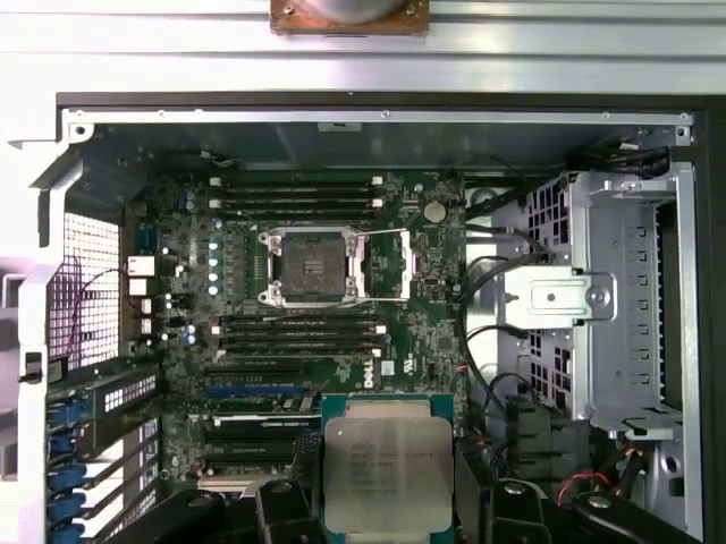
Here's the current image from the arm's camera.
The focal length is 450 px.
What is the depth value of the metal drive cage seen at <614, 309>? 34.5 cm.
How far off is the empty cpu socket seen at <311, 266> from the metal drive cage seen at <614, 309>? 25.5 cm.
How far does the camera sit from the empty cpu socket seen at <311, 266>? 41.9 cm.
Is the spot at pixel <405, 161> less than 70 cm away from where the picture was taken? Yes.
